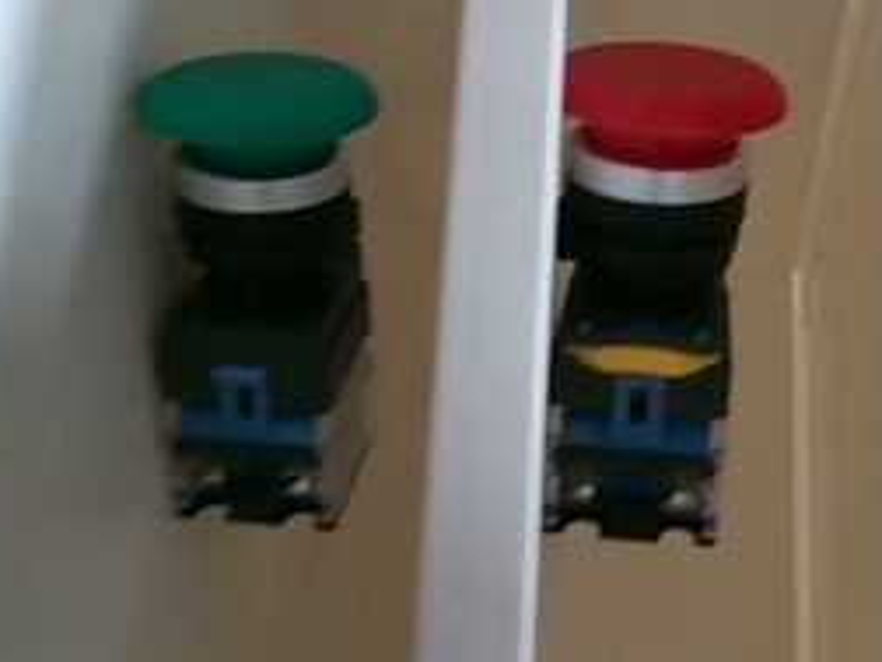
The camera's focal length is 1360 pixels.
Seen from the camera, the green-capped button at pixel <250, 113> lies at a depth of 212mm.
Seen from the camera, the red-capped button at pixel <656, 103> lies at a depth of 196mm.
